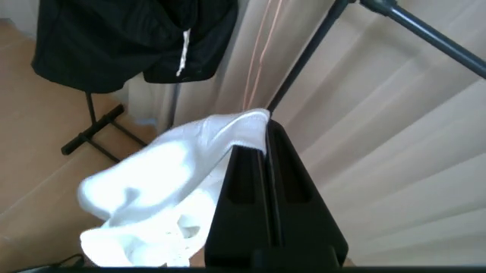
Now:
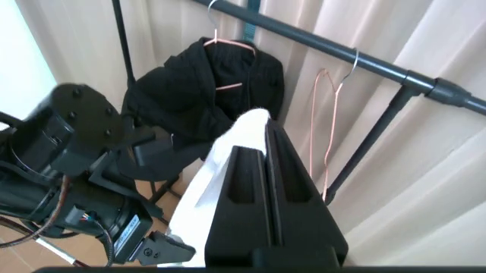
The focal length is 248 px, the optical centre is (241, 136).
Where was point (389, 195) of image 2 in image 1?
[322, 129]
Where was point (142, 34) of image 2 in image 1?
out of view
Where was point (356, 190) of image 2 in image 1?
[295, 126]
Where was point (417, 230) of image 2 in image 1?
[340, 164]
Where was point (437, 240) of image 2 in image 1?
[354, 173]
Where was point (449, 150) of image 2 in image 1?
[377, 85]
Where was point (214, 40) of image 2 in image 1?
out of view
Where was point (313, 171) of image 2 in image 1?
[258, 104]
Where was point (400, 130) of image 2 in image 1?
[340, 64]
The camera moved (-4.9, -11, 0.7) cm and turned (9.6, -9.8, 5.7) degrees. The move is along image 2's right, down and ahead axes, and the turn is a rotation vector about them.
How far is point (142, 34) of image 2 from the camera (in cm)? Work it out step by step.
Same point in image 1: out of view, so can't triangulate
Estimated depth ≈ 96.6 cm
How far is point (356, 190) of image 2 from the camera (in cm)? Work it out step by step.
Same point in image 1: (295, 126)
Lens distortion: small
Without the rotation = (295, 126) rotated by (-9.6, 9.8, -5.7) degrees = (343, 160)
Parallax in y = 160 - 190 = -30 px
Pixels from centre = 160 - 136 = 24 px
Depth = (focal length * move down - pixels from centre * move ahead) / parallax = (248 * (-11) - 24 * 0.7) / (-30) = (-2728 - 16.8) / (-30) = -2744.8 / (-30) = 91.5 cm
